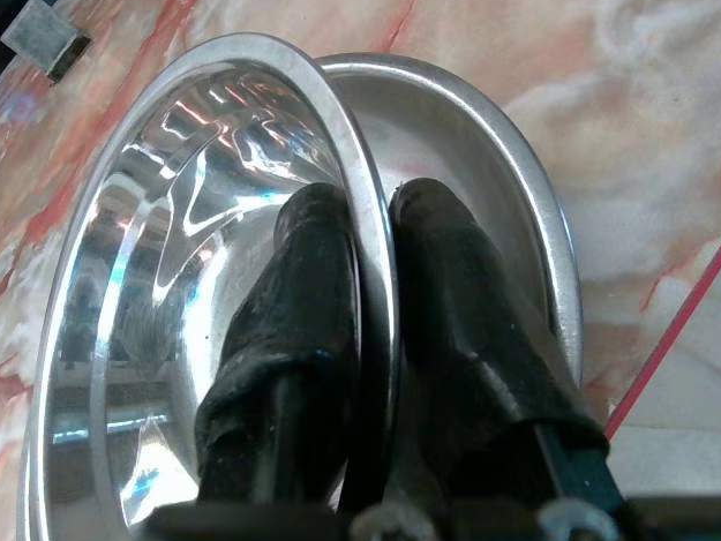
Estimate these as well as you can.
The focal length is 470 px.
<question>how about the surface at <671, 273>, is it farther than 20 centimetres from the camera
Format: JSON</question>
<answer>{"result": false}</answer>
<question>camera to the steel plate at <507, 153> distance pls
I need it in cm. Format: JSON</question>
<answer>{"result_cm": 10.2}</answer>
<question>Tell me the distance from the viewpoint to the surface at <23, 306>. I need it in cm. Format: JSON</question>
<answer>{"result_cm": 31.0}</answer>
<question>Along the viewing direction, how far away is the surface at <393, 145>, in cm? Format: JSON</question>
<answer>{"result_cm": 13.5}</answer>
